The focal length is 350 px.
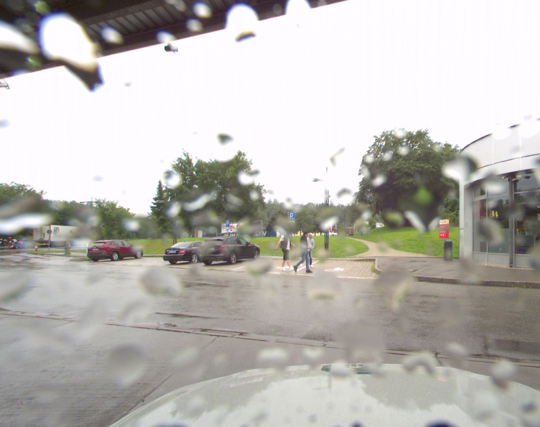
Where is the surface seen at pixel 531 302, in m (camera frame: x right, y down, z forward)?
(5.47, 1.85, 6.34)

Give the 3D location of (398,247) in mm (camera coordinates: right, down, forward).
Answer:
(9542, 2446, 24705)

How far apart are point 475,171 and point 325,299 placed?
35.0ft

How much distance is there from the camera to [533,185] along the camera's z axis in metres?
14.2

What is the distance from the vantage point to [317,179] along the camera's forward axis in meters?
22.3

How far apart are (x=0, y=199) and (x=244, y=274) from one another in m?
65.6

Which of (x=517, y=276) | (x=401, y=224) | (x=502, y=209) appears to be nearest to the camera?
(x=517, y=276)

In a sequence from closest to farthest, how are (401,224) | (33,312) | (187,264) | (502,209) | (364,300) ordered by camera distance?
1. (364,300)
2. (33,312)
3. (502,209)
4. (187,264)
5. (401,224)

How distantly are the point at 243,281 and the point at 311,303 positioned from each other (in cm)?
492

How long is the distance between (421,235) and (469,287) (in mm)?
20831

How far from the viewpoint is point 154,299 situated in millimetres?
9382

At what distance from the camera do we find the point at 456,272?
10.7m

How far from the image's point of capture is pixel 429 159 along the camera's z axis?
40.7m

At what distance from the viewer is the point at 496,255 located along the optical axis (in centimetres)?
1303

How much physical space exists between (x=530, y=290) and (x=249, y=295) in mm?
7269

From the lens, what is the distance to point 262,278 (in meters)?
13.1

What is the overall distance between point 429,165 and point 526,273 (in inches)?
1200

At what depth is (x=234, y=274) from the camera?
49.2 ft

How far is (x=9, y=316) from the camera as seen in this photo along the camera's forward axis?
797cm

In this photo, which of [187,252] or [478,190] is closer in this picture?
[478,190]

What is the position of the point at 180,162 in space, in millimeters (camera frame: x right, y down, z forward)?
(-12895, -7475, 57540)

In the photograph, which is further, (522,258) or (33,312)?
(522,258)

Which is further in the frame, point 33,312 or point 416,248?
point 416,248
